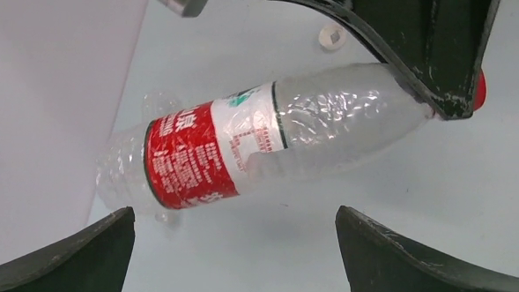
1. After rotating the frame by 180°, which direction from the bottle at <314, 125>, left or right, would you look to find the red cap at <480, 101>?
Left
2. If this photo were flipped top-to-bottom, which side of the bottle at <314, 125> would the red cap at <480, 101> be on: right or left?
Right
